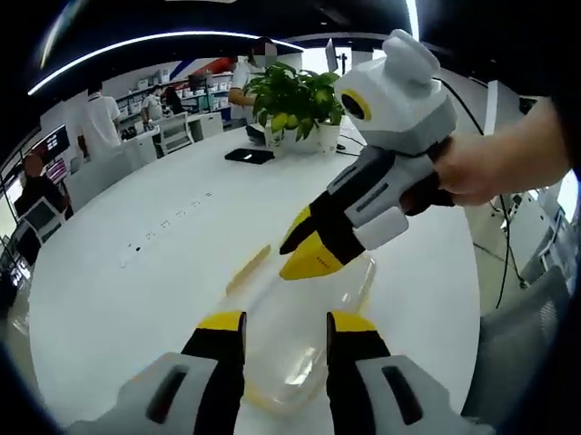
Estimate depth: the spot at <372, 94>.

around 3.2 in

depth check: the spot at <312, 293> vs the spot at <394, 140>, which is farther

the spot at <312, 293>

Find the distance between the spot at <322, 86> and the camera.

around 17.4 in

Find the real distance, not the image one, between the spot at <372, 94> and the spot at <312, 293>.

around 8.6 in

